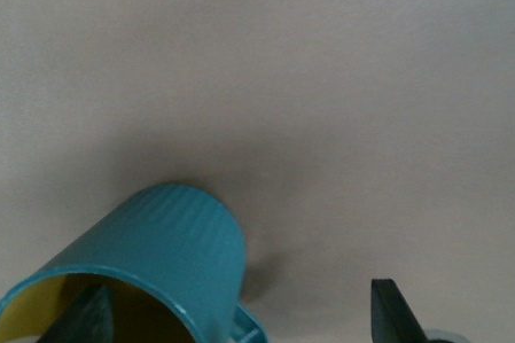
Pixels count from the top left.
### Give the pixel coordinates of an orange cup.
Not in this picture.

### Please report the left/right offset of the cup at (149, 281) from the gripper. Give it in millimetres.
Left by 28 mm.

